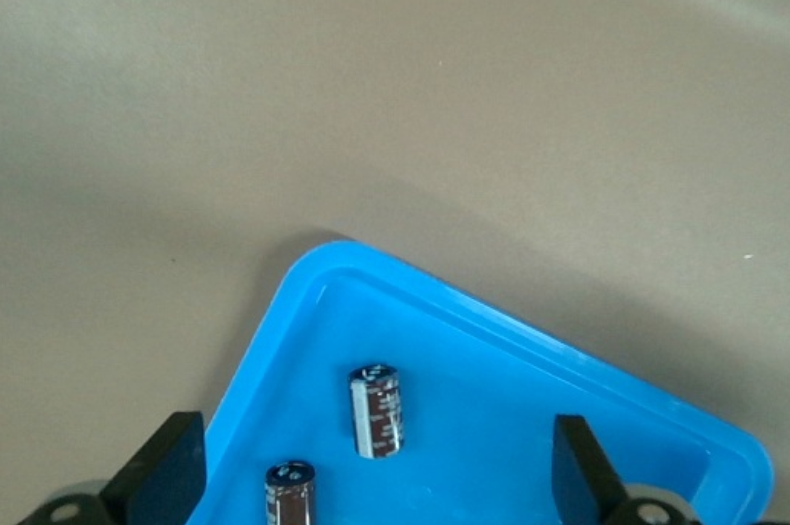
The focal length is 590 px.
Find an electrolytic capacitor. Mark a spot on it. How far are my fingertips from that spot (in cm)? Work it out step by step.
Where the fingertips would meet: pixel (378, 446), depth ≈ 16.4 cm
Electrolytic capacitor: pixel (291, 483), depth ≈ 33.9 cm
Forward = object depth − fingertip depth = 33.9 − 16.4 = 17.5 cm
Right of the fingertips ≈ -6.2 cm
Down from the fingertips ≈ 8.8 cm
Straight-line distance = √(forward² + right² + down²) = √(17.5² + (-6.2)² + 8.8²) = 20.5 cm
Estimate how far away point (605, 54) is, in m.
0.359
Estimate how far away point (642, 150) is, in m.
0.366
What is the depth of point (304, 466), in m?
0.355
